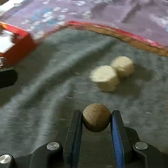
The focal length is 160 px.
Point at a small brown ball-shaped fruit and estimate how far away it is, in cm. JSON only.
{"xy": [96, 118], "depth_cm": 10.8}
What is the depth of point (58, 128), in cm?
16.0
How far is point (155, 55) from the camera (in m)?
0.202
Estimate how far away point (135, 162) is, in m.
0.068
